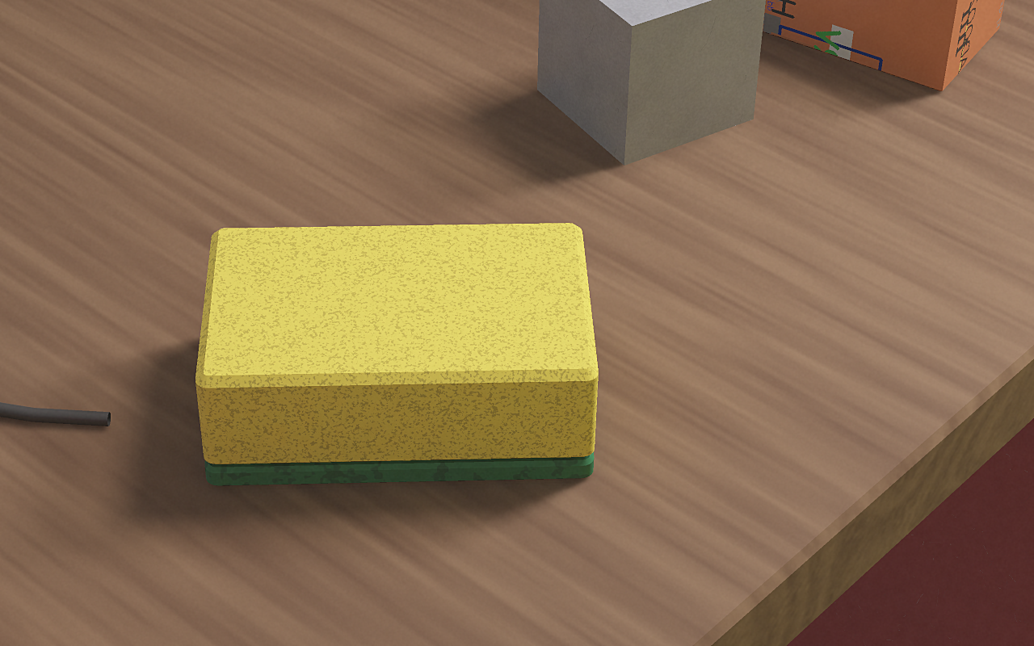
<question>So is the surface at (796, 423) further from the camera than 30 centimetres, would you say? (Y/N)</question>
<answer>Y</answer>
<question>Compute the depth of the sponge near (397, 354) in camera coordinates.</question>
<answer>The camera is 48.4 centimetres from the sponge near (397, 354).</answer>
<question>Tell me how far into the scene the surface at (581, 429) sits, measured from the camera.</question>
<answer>It's roughly 49.0 centimetres from the lens.</answer>
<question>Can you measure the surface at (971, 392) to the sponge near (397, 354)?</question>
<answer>About 14.9 centimetres.</answer>
